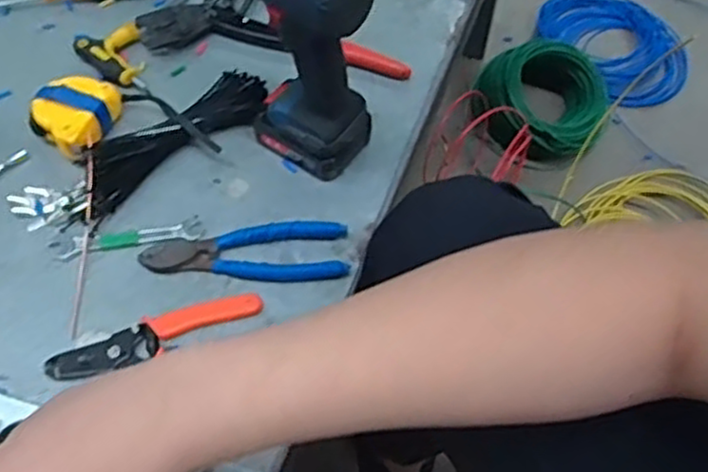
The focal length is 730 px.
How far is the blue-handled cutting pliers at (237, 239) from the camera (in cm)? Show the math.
Edges: (141, 252), (348, 236)
Physical size parallel to the image plane: about 16.7 cm
Apparent size = sqrt((348 - 141)^2 + (252 - 236)^2) = 208 px
Distance = focal length * physical size / apparent size = 730 * 16.7 / 208 = 58.6 cm
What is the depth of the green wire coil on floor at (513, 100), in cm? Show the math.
Edges: (476, 99), (609, 99)
Physical size parallel to the image plane: about 21.8 cm
Apparent size = 609 - 476 = 133 px
Distance = focal length * physical size / apparent size = 730 * 21.8 / 133 = 119.7 cm
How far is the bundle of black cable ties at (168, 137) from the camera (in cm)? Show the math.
Edges: (78, 216), (268, 93)
Physical size parallel to the image plane: about 19.6 cm
Apparent size = sqrt((268 - 78)^2 + (216 - 93)^2) = 226 px
Distance = focal length * physical size / apparent size = 730 * 19.6 / 226 = 63.3 cm
